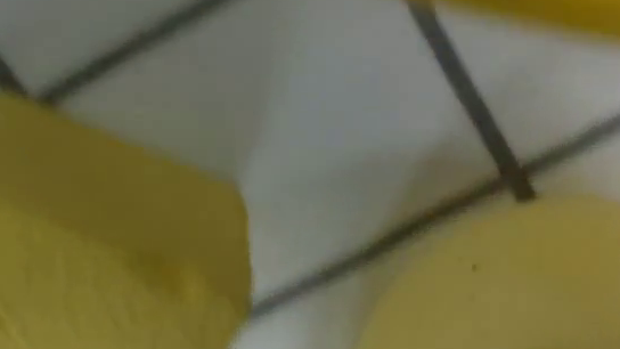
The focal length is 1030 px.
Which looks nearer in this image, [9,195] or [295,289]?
[9,195]

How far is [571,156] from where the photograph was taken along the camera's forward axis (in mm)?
135

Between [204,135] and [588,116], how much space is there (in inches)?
1.88

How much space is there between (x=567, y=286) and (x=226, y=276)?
3.9cm

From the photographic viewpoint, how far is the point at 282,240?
13.4 cm

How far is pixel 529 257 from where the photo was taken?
0.119m

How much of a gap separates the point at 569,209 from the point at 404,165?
0.021 metres

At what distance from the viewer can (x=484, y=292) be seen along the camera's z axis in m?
0.118

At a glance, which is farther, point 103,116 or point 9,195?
point 103,116

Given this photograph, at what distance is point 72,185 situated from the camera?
105mm

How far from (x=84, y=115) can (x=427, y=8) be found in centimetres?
4.4

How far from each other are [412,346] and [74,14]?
0.183ft

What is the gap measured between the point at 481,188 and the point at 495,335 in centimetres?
2.5

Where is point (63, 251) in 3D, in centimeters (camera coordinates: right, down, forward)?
(-2.3, 0.7, 9.5)

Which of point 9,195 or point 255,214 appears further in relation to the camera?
point 255,214

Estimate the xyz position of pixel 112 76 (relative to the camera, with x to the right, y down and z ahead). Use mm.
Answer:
(-24, -12, 125)

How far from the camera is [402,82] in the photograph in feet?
0.425

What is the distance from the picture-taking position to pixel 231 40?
0.125m

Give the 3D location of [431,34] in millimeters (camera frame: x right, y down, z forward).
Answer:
(14, -17, 128)

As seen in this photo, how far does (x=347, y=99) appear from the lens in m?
0.129

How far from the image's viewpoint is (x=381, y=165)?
133mm
